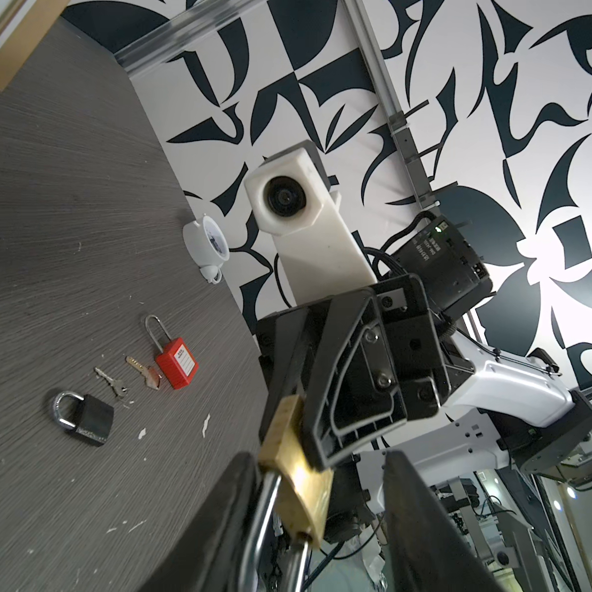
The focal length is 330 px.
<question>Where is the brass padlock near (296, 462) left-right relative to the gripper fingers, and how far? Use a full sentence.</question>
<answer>The TCP must translate sideways to align with the brass padlock near (296, 462), by 0.005 m to the left.</answer>
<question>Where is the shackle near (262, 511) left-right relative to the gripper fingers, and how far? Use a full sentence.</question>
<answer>The TCP must translate sideways to align with the shackle near (262, 511), by 0.013 m to the left.</answer>
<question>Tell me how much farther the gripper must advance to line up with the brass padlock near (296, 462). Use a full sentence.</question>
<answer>Measured along the approach axis, the fingertips are short of the brass padlock near (296, 462) by 0.006 m.</answer>
